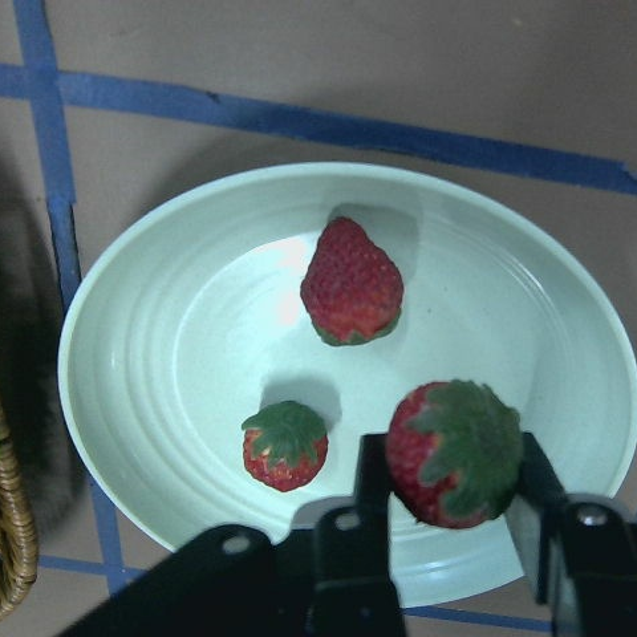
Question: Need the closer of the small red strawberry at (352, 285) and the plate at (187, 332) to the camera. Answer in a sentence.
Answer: In this photo, of the small red strawberry at (352, 285) and the plate at (187, 332), the one closer to the camera is the small red strawberry.

